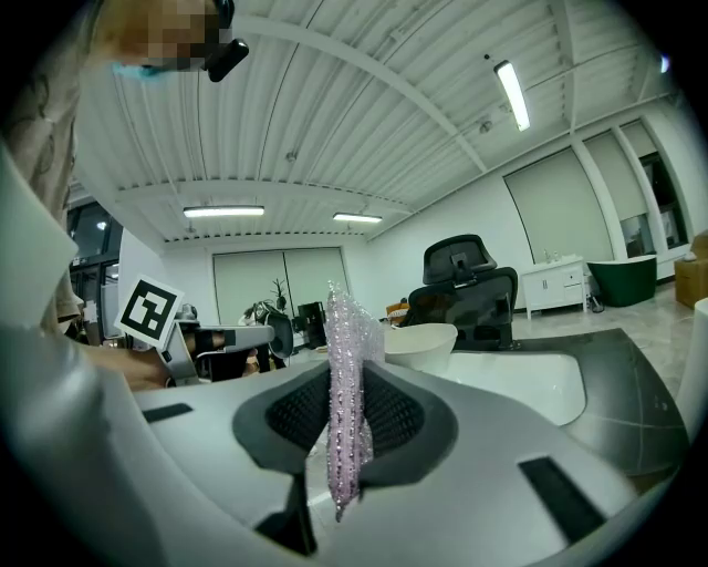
<question>What's nearer the camera in this picture, the point at 274,251 or the scrubber at 345,331?
(A) the point at 274,251
(B) the scrubber at 345,331</question>
<answer>(B) the scrubber at 345,331</answer>
<question>Give me the depth of the point at 204,344.
(A) 0.31m
(B) 0.06m
(C) 0.03m
(D) 0.14m</question>
<answer>(D) 0.14m</answer>
<question>What is the depth value of the point at 297,151?
(A) 1.77m
(B) 3.03m
(C) 1.03m
(D) 5.21m</question>
<answer>(A) 1.77m</answer>
<question>Give me the direct distance from the scrubber at 345,331 to the point at 204,344.
(A) 0.17m
(B) 0.09m</question>
<answer>(A) 0.17m</answer>
